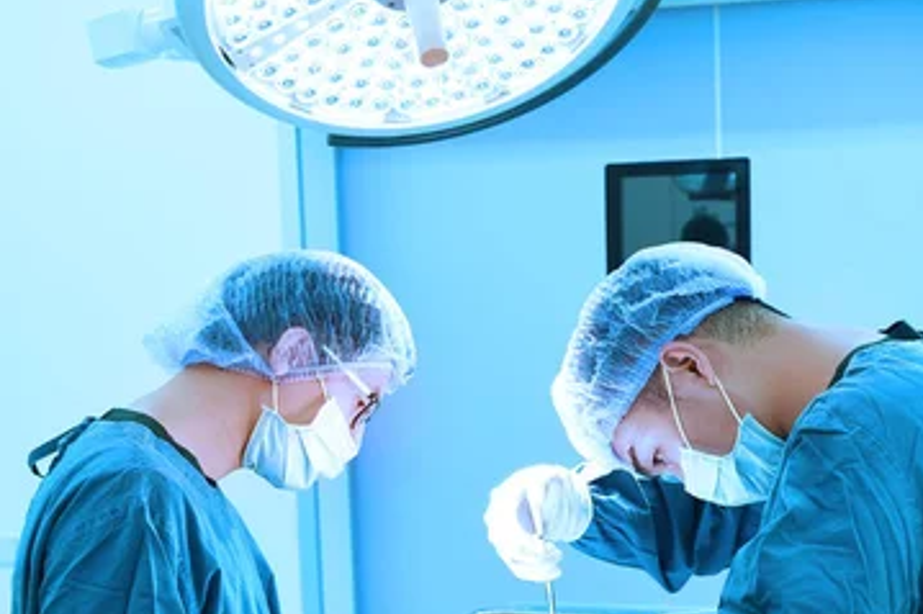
The length of the blue surgical cap at pixel (286, 307) is what?
A: 0.26 metres
B: 0.06 metres
C: 0.12 metres
D: 0.54 metres
-> A
Estimate how far from the lens the blue surgical cap at pixel (286, 307) is.
A: 7.10 metres
B: 14.53 metres
C: 1.69 metres
D: 3.47 metres
-> C
Please tell me the depth of the face mask at pixel (734, 466) as seen from the camera.
A: 6.66 metres
B: 3.29 metres
C: 13.47 metres
D: 1.63 metres
-> D
